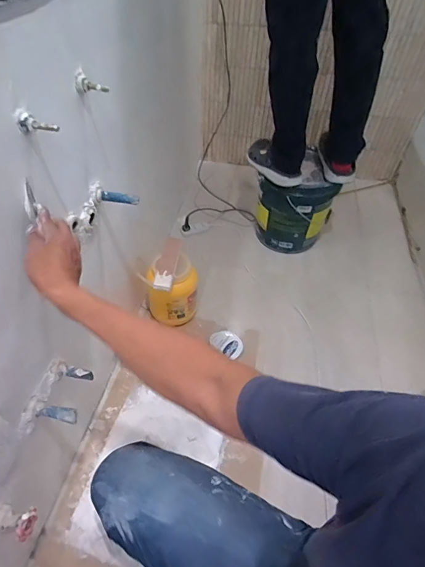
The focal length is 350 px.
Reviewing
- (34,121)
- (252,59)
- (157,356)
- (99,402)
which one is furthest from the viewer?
(252,59)

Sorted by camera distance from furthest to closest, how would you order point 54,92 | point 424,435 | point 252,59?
1. point 252,59
2. point 54,92
3. point 424,435

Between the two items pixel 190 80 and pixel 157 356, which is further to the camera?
pixel 190 80

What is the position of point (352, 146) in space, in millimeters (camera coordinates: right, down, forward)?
(433, -428, 1116)

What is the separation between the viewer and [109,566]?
0.735 meters

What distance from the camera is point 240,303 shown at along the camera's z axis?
4.010ft

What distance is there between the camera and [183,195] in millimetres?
1612

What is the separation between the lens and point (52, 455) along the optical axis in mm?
780

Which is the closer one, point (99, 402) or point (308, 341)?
point (99, 402)

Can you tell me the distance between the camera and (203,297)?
1211 millimetres

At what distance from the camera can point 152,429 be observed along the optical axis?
95.5 centimetres

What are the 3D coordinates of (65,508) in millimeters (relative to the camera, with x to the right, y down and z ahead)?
(-345, 528, 801)

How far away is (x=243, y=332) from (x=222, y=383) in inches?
31.12

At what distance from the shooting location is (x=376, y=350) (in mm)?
1137

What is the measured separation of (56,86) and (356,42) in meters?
0.852

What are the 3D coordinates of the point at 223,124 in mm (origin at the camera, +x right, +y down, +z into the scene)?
(55, -806, 1786)

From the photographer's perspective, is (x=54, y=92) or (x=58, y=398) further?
(x=58, y=398)

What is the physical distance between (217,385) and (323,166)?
3.687ft

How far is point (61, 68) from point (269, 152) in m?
0.765

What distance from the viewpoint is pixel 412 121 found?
1685 millimetres

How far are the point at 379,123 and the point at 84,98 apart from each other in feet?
5.045

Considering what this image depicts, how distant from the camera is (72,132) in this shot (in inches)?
25.57

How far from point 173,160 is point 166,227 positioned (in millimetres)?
298
